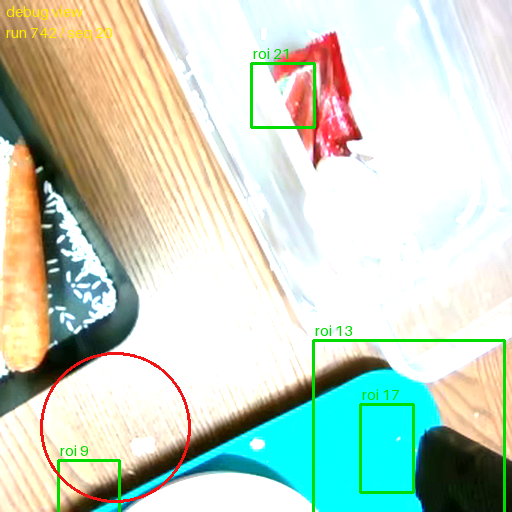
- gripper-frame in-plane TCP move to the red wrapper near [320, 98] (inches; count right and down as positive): [+3.1, -1.5]
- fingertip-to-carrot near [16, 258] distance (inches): 7.9
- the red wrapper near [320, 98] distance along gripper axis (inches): 9.3
